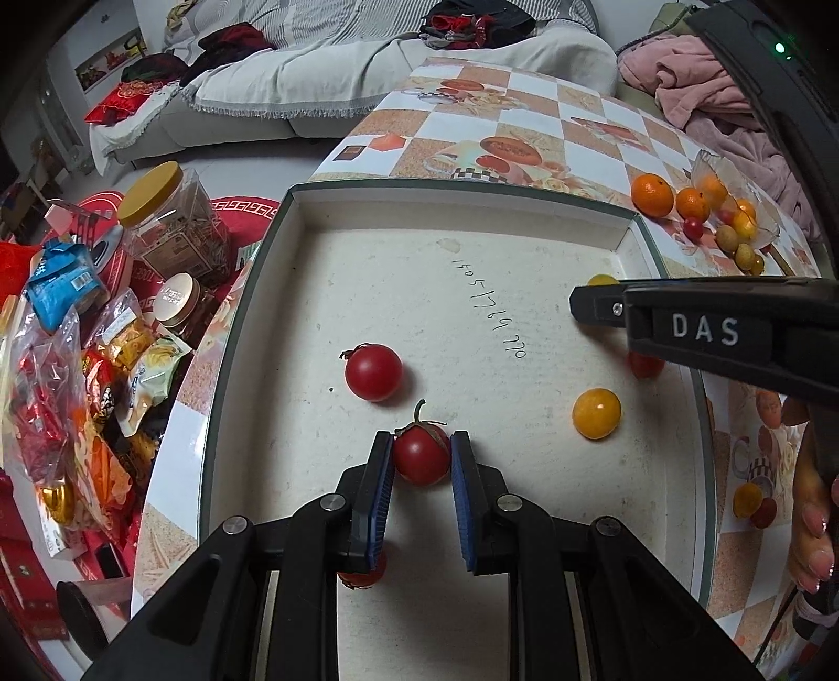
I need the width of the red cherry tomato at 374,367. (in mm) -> roughly 23 millimeters
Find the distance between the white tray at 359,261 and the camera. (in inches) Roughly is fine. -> Roughly 7 inches.
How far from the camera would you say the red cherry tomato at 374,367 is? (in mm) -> I'd estimate 122 millimeters.
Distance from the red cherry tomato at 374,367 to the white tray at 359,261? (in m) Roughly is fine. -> Roughly 0.08 meters in a straight line.
